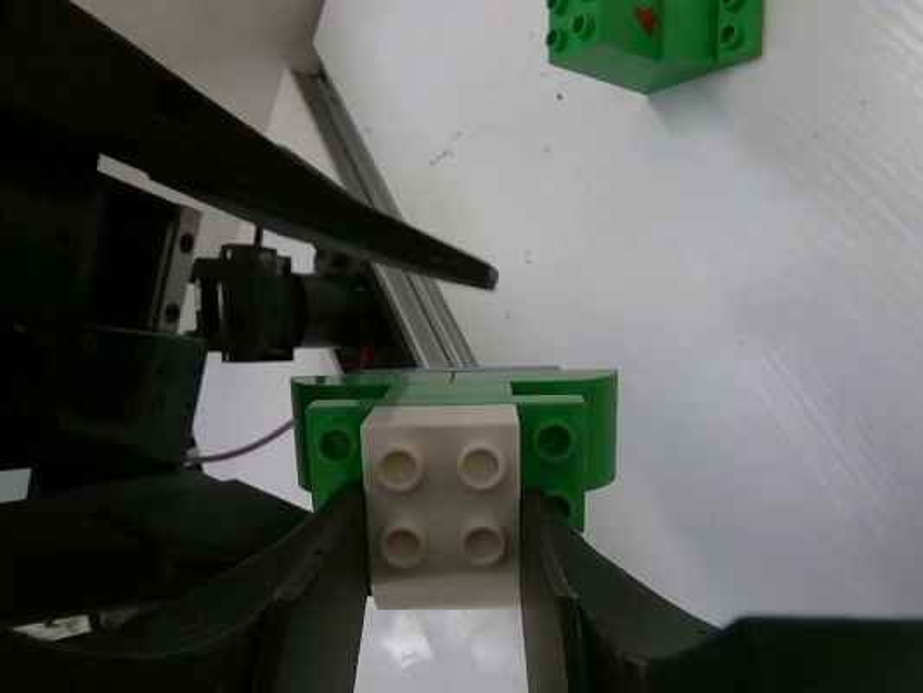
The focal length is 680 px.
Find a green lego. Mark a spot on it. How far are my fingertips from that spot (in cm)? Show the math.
Where the fingertips would meet: at (445, 498), depth ≈ 14.9 cm
Green lego: at (643, 44), depth ≈ 29.4 cm
Forward = object depth − fingertip depth = 29.4 − 14.9 = 14.5 cm
Right of the fingertips ≈ 8.0 cm
Down from the fingertips ≈ -17.9 cm
Total distance = √(forward² + right² + down²) = √(14.5² + 8.0² + (-17.9)²) = 24.4 cm
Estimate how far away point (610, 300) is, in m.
0.37
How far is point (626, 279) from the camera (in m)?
0.36
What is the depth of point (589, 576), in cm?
9.1
